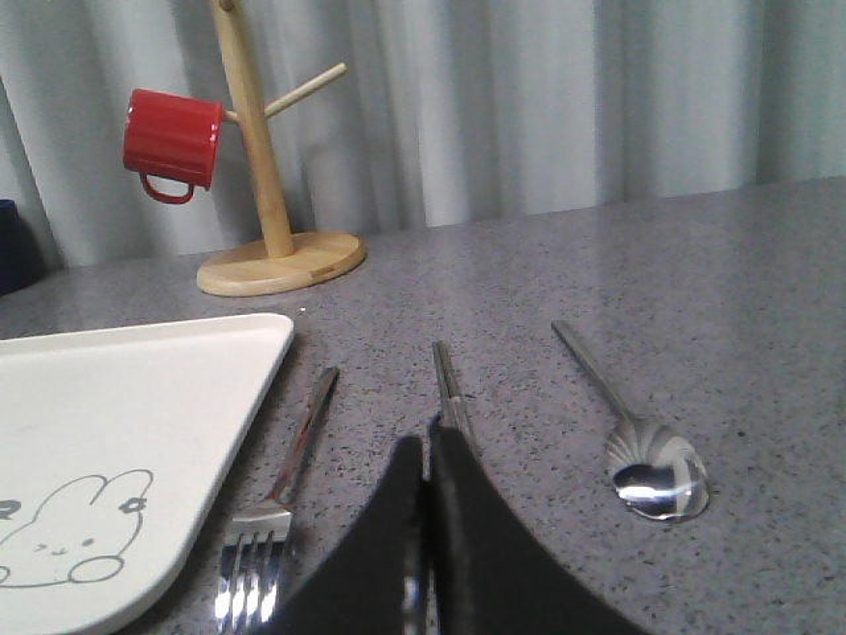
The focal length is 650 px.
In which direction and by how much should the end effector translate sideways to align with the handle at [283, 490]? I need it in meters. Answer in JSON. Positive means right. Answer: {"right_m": -0.060}
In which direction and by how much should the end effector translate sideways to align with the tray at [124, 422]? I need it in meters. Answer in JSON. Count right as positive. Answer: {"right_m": -0.163}
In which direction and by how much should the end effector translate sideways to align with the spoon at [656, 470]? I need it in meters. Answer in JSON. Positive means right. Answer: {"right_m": 0.088}
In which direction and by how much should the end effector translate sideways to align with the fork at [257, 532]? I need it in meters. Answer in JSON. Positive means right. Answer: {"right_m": -0.063}
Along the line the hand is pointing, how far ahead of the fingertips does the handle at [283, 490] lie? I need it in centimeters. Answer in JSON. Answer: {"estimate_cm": 12.8}
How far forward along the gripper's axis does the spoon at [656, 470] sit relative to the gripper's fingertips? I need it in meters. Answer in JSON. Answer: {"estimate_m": 0.118}
